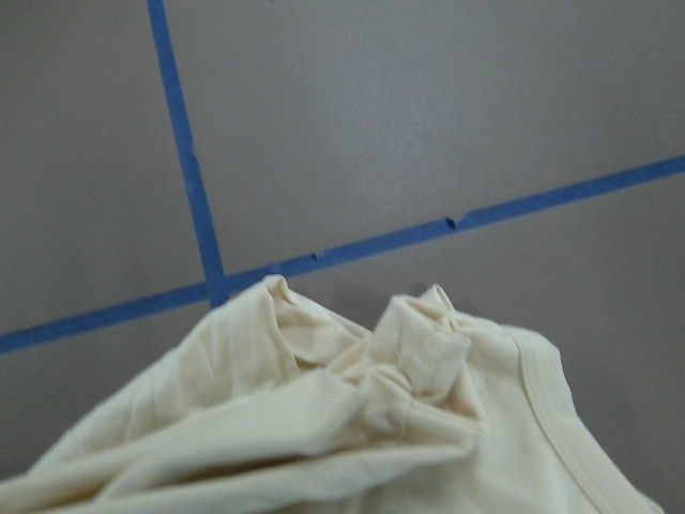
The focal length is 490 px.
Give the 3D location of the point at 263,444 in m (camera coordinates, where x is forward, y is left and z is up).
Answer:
(0.198, 0.032, -0.076)

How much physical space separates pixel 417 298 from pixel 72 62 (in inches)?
10.05

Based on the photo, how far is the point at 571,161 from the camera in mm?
282

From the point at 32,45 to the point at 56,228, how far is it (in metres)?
0.133

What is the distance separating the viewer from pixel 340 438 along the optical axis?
206 millimetres

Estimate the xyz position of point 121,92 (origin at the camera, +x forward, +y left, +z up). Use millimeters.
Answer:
(298, 134, 98)

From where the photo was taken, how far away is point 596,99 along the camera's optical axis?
0.297 metres

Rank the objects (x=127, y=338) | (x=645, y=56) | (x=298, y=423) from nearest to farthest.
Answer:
(x=298, y=423) < (x=127, y=338) < (x=645, y=56)

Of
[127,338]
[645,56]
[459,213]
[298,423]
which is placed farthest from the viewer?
[645,56]

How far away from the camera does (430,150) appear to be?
0.284 meters

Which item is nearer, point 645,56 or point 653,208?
point 653,208

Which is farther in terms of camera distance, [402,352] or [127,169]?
[127,169]

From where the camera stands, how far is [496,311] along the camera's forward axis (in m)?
0.251

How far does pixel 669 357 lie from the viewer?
0.244m

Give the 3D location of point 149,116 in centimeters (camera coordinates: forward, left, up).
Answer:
(29.2, 11.5, 8.2)

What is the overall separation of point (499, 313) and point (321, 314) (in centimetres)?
9.0

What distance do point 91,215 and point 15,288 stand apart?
52 mm

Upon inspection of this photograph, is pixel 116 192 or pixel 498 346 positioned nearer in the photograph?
pixel 498 346

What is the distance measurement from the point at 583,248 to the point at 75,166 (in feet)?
0.931

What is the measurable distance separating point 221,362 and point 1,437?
0.109 metres

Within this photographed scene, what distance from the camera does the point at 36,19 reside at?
1.044 feet

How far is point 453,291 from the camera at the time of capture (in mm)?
254

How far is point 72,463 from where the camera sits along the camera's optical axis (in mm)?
205
